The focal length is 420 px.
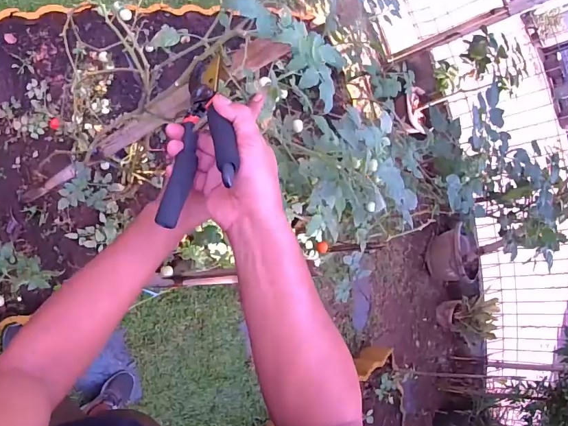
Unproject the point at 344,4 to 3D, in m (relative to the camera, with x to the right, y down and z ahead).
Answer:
(0.527, -1.496, 2.833)

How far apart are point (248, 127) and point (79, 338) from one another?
0.256 m

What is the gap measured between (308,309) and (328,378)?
74 millimetres

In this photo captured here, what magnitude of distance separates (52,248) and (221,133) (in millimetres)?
1037

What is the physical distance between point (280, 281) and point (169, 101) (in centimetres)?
34.0

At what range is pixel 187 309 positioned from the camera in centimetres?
160.7

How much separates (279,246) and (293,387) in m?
0.140

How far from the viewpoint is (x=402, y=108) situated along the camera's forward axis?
281.8 cm

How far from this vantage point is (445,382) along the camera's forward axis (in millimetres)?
2899

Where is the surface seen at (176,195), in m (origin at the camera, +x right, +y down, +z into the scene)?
(-0.102, -0.016, 0.392)

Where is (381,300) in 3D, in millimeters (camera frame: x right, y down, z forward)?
(610, 524, 2485)

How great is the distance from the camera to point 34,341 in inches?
12.71

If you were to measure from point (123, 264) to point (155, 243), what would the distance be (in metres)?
0.048

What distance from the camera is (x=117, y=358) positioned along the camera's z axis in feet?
4.513

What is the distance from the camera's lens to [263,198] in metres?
0.373

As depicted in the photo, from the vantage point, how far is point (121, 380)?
4.422ft

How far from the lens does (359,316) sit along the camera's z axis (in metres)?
2.324

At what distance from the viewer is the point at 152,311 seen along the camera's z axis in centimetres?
148.5
